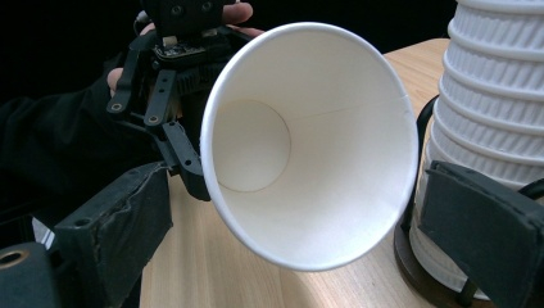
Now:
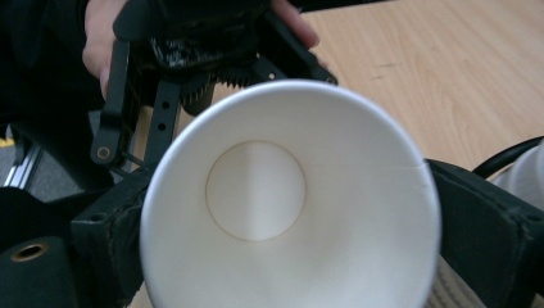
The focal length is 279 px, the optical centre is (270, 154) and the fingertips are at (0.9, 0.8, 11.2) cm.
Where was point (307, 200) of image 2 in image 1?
[292, 152]
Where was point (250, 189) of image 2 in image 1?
[244, 148]
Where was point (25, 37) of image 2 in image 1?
[63, 122]
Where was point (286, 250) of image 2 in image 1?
[281, 193]
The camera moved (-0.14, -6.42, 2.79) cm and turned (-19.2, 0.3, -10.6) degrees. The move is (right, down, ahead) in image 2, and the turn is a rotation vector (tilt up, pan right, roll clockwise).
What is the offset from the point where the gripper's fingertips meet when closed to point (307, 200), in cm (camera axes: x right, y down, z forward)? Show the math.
Same point in image 1: (292, 152)
Lens distortion: small
With the camera's turn undone = (292, 152) rotated by (19.2, -0.3, 10.6) degrees = (301, 60)
Disparity in y = 60 - 200 = -140 px
Pixels from centre = 60 - 154 = -94 px
Depth = (focal length × move down - pixels from centre × move ahead) / disparity = (279 × (-6.42) - (-94) × 2.79) / (-140) = (-1791.18 - (-262.26)) / (-140) = -1528.92 / (-140) = 10.9 cm
Right of the camera = (x - centre x) × depth / focal length = (307 - 270) × 10.9 / 279 = 1.4 cm
Down from the camera = (y - centre y) × depth / focal length = (200 - 154) × 10.9 / 279 = 1.8 cm
Offset = (right, down, depth) - fingertips = (1.4, 1.8, 10.9) - (0.9, 0.8, 11.2) = (0.5, 1.0, -0.3) cm
If I closed now, would that point be between the fingertips? yes
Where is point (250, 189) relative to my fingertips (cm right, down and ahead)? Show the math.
Same point in image 1: (244, 148)
Lens distortion: small
With the camera's turn undone = (244, 148) rotated by (19.2, -0.3, 10.6) degrees = (251, 45)
Disparity in y = 45 - 189 = -144 px
Pixels from centre = 45 - 154 = -109 px
Depth = (focal length × move down - pixels from centre × move ahead) / disparity = (279 × (-6.42) - (-109) × 2.79) / (-144) = (-1791.18 - (-304.11)) / (-144) = -1487.07 / (-144) = 10.3 cm
Right of the camera = (x - centre x) × depth / focal length = (250 - 270) × 10.3 / 279 = -0.7 cm
Down from the camera = (y - centre y) × depth / focal length = (189 - 154) × 10.3 / 279 = 1.3 cm
Offset = (right, down, depth) - fingertips = (-0.7, 1.3, 10.3) - (0.9, 0.8, 11.2) = (-1.6, 0.5, -0.9) cm
If I closed now, would that point be between the fingertips? yes
